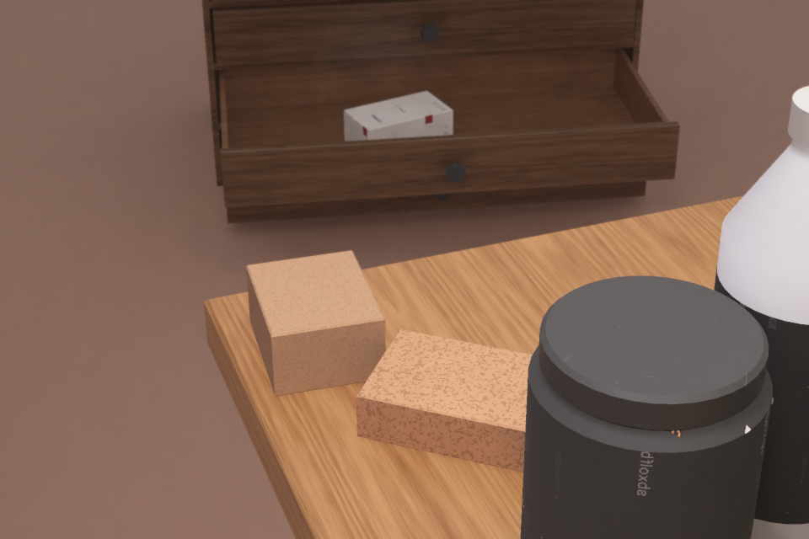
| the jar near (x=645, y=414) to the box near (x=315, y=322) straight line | 9 in |
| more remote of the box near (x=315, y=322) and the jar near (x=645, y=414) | the box |
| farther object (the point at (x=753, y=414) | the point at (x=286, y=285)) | the point at (x=286, y=285) |
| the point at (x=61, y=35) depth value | 111 in |
